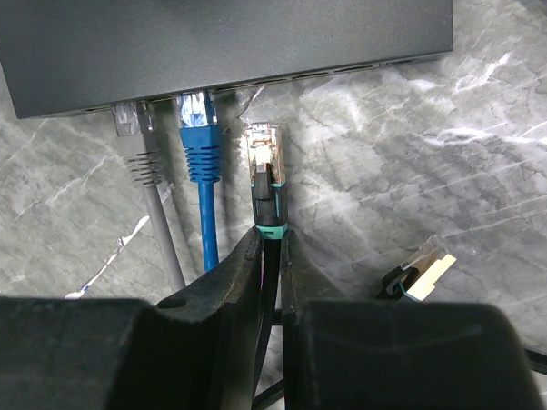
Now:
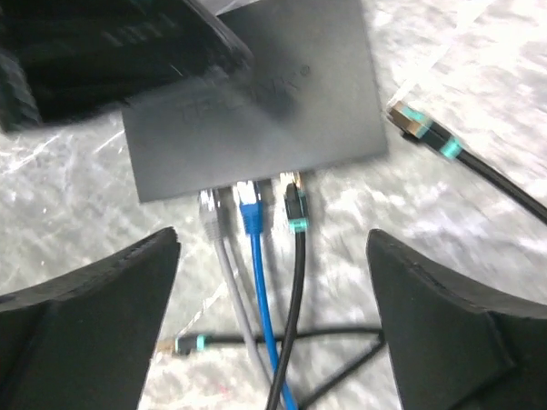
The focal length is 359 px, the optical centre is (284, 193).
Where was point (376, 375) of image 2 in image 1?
hidden
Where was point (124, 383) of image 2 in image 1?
on the gripper
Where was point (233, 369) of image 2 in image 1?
hidden
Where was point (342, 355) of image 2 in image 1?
hidden
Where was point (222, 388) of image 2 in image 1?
hidden
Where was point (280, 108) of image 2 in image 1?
out of view
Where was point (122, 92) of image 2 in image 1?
moved
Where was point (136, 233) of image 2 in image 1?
[16, 136]
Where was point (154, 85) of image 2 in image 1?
moved
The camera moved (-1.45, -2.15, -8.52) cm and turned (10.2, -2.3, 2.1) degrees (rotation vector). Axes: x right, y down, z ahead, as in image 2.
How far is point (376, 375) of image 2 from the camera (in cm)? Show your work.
Match in image 1: hidden, so can't triangulate
Estimated depth ≈ 22.5 cm
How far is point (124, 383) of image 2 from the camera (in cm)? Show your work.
Match in image 1: it moves with the camera, so can't triangulate
Estimated depth ≈ 10.1 cm
